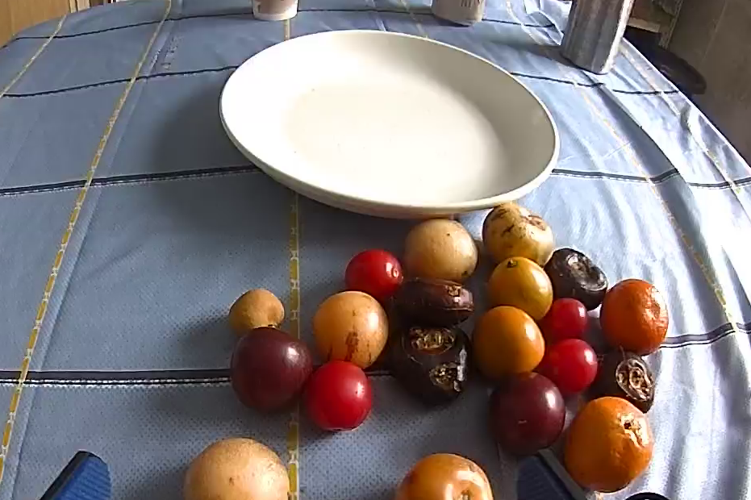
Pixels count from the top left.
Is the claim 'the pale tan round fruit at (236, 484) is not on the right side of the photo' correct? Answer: Yes
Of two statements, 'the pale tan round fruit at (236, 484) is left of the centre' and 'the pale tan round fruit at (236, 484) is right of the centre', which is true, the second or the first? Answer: The first
